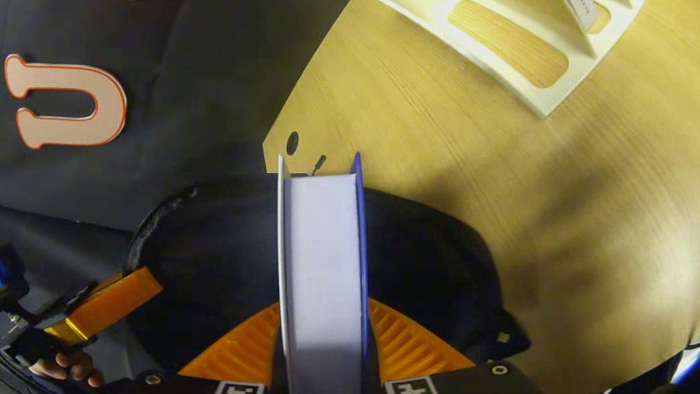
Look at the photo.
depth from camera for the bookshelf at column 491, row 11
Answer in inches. ~10.5 in
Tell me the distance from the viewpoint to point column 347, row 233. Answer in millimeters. ~126 mm
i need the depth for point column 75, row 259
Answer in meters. ~0.535 m
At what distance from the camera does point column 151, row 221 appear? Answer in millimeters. ~163 mm
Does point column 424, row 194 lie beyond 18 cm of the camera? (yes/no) yes
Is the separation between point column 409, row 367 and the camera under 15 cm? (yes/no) yes
